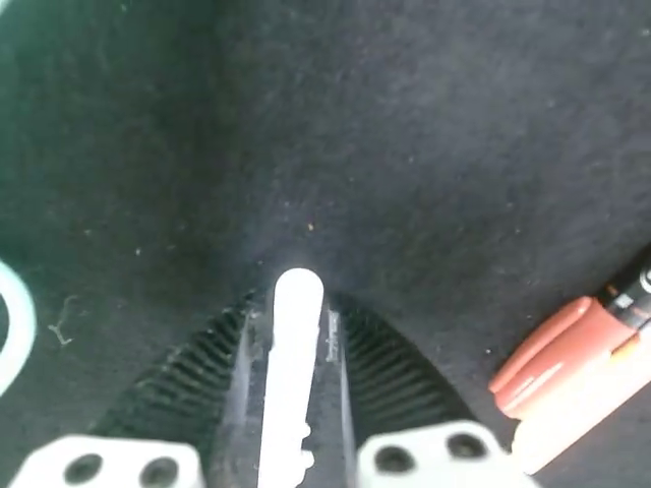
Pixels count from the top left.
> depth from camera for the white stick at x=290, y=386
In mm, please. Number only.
133
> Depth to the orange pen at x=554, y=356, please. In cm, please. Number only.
12.4
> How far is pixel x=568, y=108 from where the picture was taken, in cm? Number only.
9.2
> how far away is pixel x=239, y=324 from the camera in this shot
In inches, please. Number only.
4.3
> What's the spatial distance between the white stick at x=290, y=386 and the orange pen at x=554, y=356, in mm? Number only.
73
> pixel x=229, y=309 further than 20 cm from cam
No.
